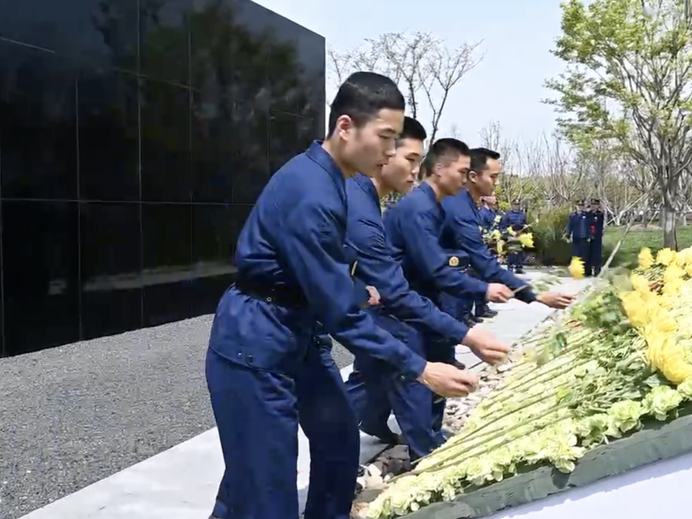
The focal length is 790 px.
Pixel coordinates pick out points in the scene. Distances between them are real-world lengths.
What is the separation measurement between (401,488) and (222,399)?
63cm

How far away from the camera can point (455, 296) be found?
4.41 m

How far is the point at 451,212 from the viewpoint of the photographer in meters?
4.86

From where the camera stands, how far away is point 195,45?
10524 millimetres

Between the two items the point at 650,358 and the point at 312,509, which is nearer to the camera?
the point at 650,358

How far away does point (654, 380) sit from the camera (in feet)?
6.31

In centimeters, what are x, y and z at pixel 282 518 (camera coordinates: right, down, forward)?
(-19, 78, 240)

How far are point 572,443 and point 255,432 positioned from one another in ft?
3.24

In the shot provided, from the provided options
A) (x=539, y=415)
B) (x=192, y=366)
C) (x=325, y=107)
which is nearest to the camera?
(x=539, y=415)

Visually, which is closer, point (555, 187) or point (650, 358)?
point (650, 358)

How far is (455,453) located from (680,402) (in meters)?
0.77

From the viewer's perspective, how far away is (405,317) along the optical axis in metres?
3.53

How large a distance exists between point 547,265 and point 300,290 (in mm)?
19008

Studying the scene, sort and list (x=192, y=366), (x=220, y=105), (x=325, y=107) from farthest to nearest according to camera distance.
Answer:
(x=325, y=107) → (x=220, y=105) → (x=192, y=366)

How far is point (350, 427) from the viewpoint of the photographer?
272 centimetres

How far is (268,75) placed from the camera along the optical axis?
12.1 m

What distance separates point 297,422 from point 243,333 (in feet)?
1.10

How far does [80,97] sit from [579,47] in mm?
12774

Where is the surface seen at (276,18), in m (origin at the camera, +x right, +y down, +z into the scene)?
(-1.07, -3.75, 12.33)

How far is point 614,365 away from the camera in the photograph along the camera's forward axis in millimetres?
2232

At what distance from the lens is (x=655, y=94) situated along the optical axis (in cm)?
1818

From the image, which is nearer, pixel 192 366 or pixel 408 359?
pixel 408 359

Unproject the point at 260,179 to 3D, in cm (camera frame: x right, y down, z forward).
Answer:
(-128, -120, 1193)
